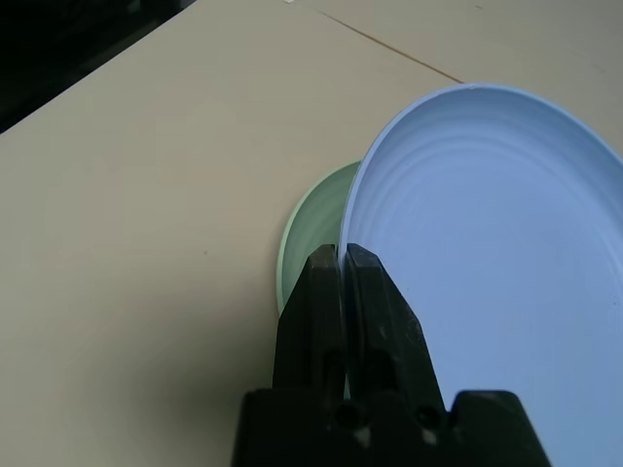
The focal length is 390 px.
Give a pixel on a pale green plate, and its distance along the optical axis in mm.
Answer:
(310, 229), 213 mm

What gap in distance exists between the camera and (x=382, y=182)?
0.518 feet

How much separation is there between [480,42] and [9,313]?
49.4 cm

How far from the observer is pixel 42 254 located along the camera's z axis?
18.2 cm

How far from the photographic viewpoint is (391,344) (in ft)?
0.259

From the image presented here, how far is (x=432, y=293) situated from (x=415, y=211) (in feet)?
0.117

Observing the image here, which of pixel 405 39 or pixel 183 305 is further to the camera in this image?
pixel 405 39

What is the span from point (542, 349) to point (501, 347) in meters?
0.022

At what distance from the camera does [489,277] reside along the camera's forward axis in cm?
17.1

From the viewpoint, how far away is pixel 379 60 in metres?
0.356

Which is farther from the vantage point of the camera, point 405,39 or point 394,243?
point 405,39

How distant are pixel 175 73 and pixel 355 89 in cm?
14.4

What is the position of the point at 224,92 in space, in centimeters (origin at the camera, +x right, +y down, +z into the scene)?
(-6.3, -10.3, 27.7)

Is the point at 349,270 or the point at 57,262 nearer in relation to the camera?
the point at 349,270

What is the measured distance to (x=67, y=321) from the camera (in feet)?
0.552

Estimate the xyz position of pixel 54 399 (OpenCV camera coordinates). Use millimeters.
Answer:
(-103, 67, 151)

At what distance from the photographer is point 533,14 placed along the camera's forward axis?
1.728ft

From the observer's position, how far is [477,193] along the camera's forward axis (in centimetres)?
17.7
